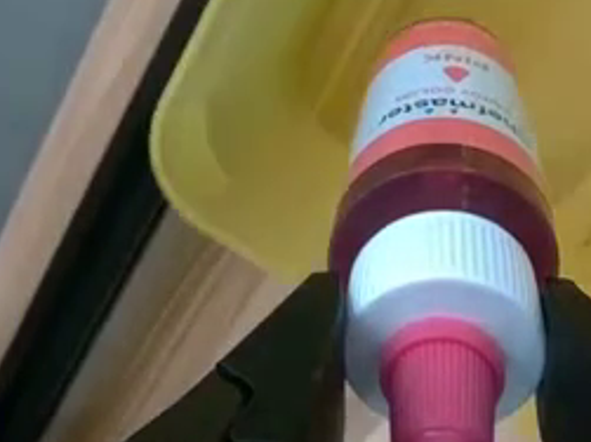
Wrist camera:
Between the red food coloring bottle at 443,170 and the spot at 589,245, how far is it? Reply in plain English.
The straight-line distance between the spot at 589,245 and the red food coloring bottle at 443,170 is 118 mm.

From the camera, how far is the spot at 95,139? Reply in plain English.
The camera depth at the spot at 95,139 is 235 mm.

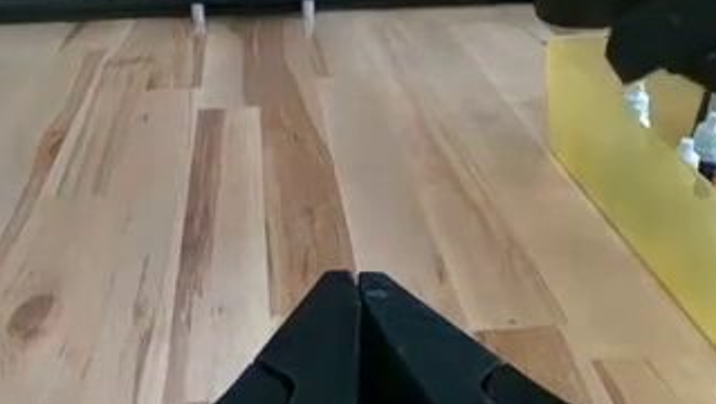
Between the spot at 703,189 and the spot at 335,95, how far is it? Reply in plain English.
The straight-line distance between the spot at 335,95 and the spot at 703,189 is 297 mm.

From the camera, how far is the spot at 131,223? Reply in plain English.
The camera depth at the spot at 131,223 is 397 mm.

